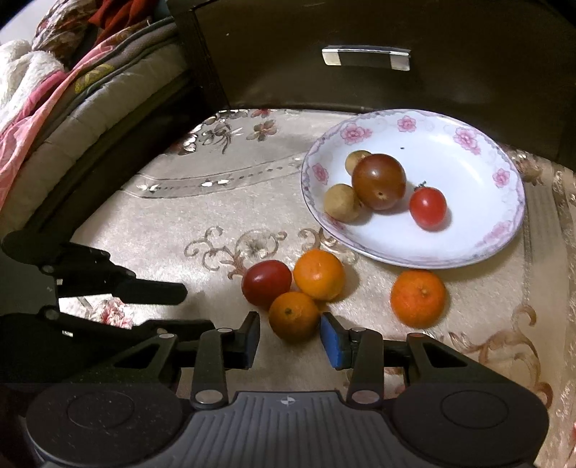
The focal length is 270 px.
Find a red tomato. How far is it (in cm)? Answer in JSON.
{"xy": [266, 280], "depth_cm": 16.9}
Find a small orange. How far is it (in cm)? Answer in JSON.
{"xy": [418, 293], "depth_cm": 13.4}
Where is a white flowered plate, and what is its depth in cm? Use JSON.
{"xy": [439, 150], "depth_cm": 21.1}
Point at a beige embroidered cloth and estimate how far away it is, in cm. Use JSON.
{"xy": [219, 203], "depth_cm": 25.7}
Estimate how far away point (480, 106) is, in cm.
18.4
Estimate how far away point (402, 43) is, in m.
0.18
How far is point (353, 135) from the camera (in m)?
0.23
